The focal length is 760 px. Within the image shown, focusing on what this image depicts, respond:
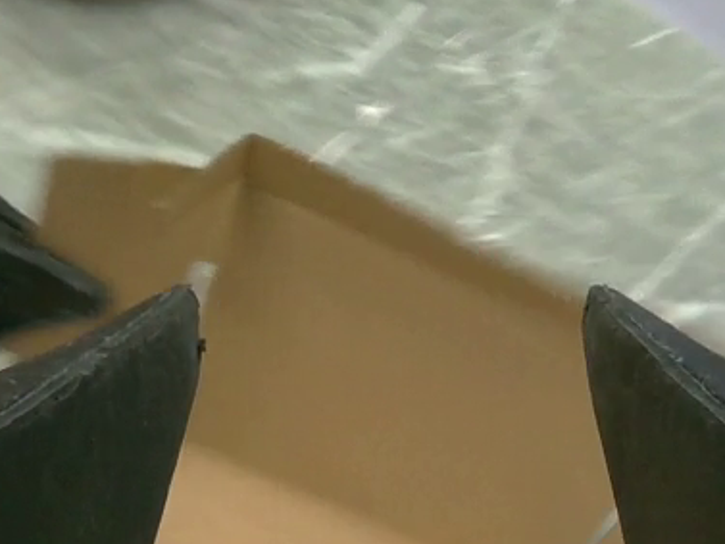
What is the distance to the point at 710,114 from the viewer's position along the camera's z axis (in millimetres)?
566

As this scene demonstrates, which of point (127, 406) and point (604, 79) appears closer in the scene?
point (127, 406)

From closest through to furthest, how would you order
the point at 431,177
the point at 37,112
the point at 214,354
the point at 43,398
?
the point at 43,398 < the point at 214,354 < the point at 37,112 < the point at 431,177

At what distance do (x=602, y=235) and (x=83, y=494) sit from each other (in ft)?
1.377

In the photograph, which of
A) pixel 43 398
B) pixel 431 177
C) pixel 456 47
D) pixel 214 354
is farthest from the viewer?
pixel 456 47

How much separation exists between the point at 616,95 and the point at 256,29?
0.268 meters

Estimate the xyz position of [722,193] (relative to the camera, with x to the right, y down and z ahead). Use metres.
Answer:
(0.257, -0.056, 0.521)

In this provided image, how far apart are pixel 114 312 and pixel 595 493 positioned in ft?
0.805

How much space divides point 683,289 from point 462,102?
0.620ft

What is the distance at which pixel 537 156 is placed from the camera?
0.496 m

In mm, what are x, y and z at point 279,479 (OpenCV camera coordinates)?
(-37, 93, 351)

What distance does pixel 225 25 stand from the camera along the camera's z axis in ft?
1.620

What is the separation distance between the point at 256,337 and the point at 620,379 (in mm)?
266

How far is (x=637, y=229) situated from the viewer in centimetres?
48.3

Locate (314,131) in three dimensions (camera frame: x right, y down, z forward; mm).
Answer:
(-29, -86, 463)

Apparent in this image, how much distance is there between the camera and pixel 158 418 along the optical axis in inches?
5.10

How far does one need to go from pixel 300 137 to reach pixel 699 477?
39.5cm

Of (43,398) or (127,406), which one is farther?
(127,406)

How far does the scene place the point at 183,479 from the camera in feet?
1.123

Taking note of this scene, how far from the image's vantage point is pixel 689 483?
90mm

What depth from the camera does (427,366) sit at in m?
0.386

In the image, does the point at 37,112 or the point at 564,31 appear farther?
the point at 564,31

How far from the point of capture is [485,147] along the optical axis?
1.610 ft
